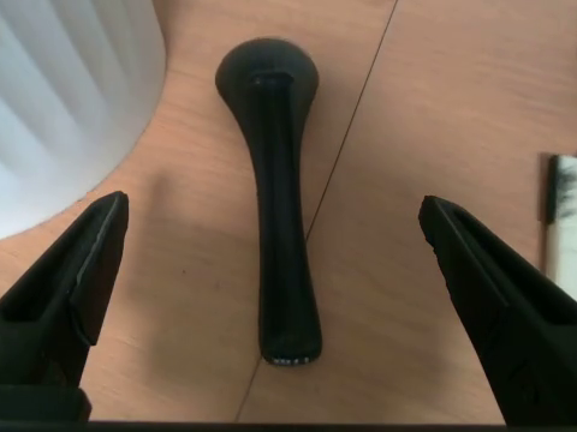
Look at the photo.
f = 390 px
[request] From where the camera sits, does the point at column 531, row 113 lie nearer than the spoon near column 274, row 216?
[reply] no
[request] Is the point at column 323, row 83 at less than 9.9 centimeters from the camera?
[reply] no
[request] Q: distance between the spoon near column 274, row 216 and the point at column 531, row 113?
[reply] 136 millimeters
